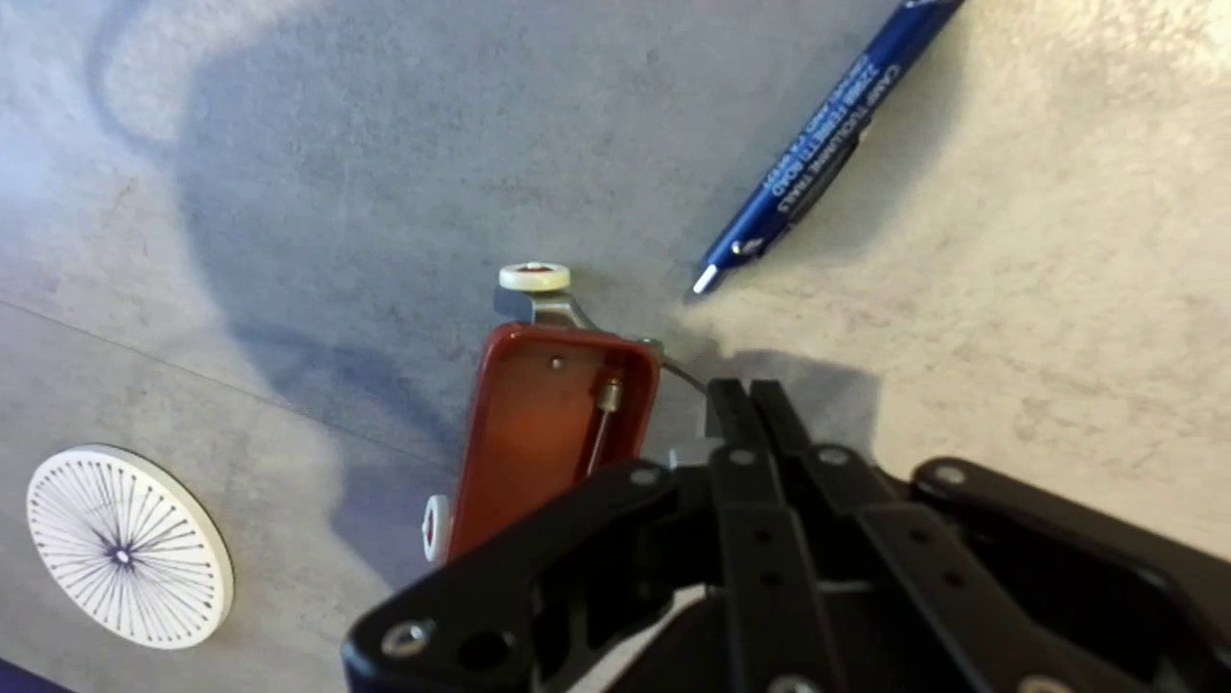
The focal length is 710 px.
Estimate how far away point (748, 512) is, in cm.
10.3
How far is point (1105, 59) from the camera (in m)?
0.166
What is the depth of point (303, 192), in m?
0.235
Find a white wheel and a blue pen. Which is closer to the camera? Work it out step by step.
White wheel: pixel (527, 277), depth ≈ 20.7 cm
Blue pen: pixel (810, 165), depth ≈ 17.9 cm
Compare the depths: 17.9 < 20.7
Answer: blue pen
